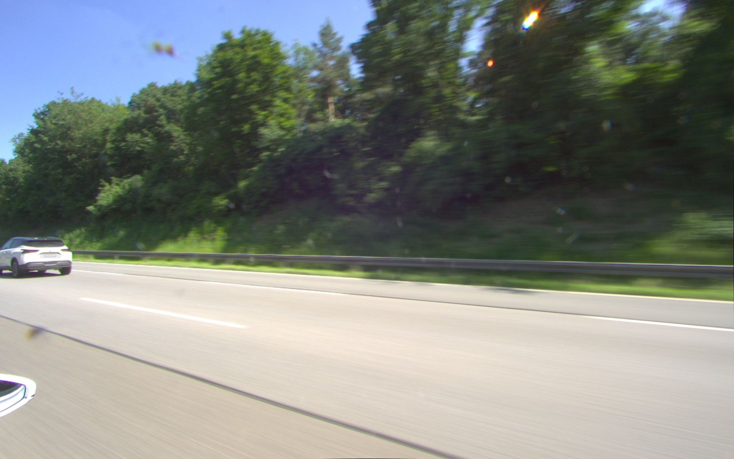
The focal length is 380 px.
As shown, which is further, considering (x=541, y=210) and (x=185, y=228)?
(x=185, y=228)

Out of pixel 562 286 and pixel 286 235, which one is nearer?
pixel 562 286

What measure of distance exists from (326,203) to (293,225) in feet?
10.8

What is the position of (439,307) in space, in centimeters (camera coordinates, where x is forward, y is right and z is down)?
(818, 156, 149)

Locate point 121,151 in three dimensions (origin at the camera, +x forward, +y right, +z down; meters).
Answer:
(42.58, -27.86, -9.23)

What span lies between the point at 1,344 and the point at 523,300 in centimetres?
978

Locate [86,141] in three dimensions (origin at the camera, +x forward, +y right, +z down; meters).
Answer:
(42.07, -31.47, -10.20)

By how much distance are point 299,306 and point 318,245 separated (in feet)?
42.7

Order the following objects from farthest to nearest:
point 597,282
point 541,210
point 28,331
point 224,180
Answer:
point 224,180 → point 541,210 → point 597,282 → point 28,331

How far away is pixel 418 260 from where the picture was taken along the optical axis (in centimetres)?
1374

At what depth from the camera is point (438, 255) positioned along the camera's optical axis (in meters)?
16.6

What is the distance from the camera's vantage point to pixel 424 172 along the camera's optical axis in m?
20.5

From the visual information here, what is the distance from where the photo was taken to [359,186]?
23.6 m

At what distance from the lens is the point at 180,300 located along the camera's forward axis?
9209 mm

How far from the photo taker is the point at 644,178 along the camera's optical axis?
54.1 ft

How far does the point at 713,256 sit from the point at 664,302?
523 cm

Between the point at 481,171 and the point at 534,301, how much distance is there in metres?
9.55

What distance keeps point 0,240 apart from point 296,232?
53803mm

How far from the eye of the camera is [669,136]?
52.8ft

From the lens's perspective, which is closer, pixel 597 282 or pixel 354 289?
pixel 354 289

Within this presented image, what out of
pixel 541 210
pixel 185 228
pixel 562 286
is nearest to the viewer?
pixel 562 286

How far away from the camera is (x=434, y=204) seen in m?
18.7

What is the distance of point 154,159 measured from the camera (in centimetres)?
3683
